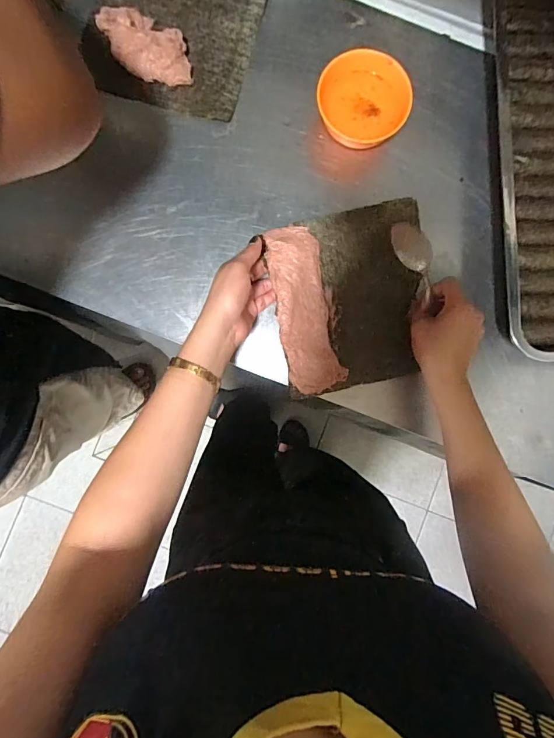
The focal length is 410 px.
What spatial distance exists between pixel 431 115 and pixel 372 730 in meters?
0.600

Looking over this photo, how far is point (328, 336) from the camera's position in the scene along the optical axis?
486 millimetres

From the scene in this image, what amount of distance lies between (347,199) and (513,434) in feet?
1.154

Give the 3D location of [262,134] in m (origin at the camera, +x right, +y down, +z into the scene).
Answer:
(-0.018, -0.290, 0.505)

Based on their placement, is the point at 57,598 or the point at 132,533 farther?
the point at 132,533

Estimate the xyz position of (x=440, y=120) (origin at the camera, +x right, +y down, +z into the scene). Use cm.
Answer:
(20.6, -31.3, 51.4)

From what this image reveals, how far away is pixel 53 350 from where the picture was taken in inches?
22.54

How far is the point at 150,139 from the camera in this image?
0.531m

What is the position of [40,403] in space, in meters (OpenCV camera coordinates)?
(-0.310, 0.045, 0.535)

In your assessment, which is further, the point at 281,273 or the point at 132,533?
the point at 281,273

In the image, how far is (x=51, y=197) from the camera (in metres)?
0.531

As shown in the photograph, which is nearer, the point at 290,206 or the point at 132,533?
the point at 132,533

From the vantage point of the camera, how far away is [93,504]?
32.2 cm

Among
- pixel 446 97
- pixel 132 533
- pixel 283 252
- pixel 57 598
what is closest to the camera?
pixel 57 598

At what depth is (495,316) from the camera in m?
0.502

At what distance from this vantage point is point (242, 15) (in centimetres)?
50.5

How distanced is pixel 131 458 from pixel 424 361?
299mm

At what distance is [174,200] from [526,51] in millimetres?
464

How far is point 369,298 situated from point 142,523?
344mm

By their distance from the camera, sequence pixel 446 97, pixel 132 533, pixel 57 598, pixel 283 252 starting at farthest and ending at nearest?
pixel 446 97
pixel 283 252
pixel 132 533
pixel 57 598

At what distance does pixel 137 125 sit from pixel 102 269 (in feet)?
0.648

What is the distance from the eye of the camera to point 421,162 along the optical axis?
0.510 m

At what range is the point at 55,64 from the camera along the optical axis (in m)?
0.281
